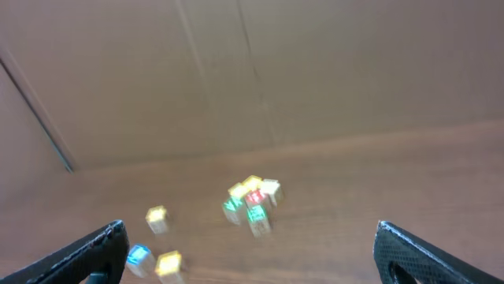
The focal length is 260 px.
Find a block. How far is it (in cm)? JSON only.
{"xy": [140, 261], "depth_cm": 39.3}
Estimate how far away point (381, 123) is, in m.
0.57
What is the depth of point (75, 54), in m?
0.72
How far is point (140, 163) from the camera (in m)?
0.83
